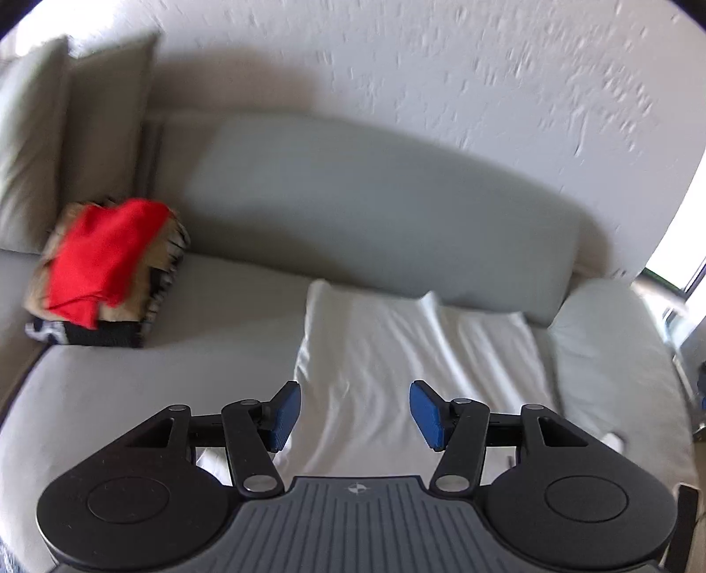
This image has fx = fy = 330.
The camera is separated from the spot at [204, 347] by 16 inches.
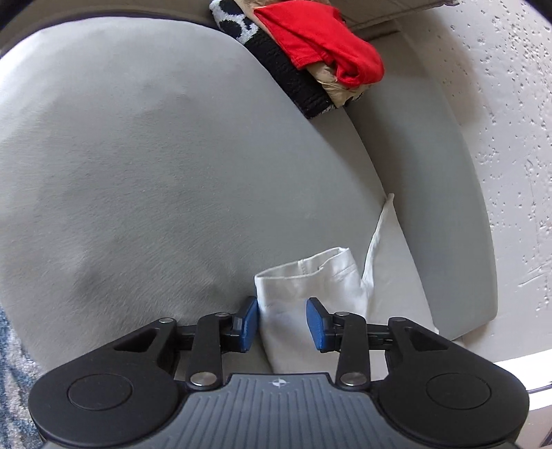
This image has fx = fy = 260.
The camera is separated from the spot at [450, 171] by 20 inches.
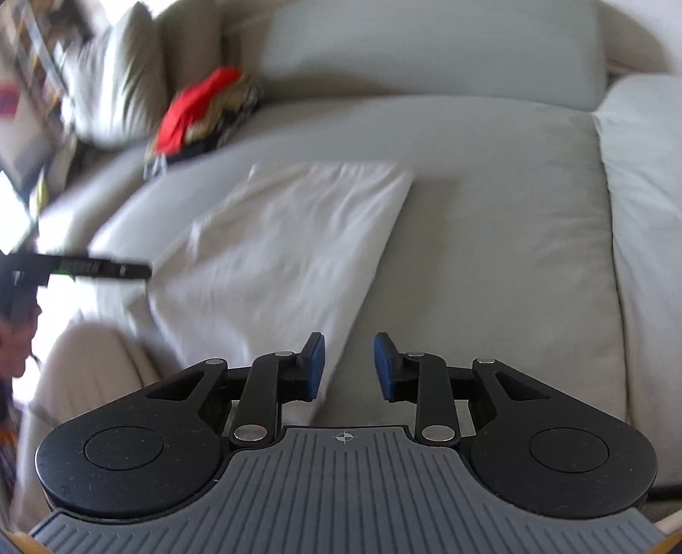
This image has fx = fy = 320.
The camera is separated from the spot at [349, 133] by 18 inches.
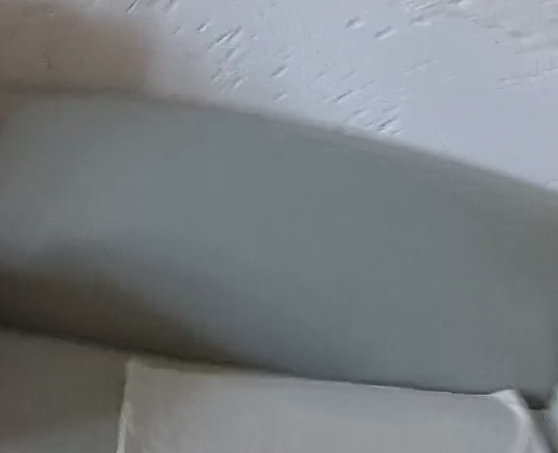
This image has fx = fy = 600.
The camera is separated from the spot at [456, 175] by 19 inches.
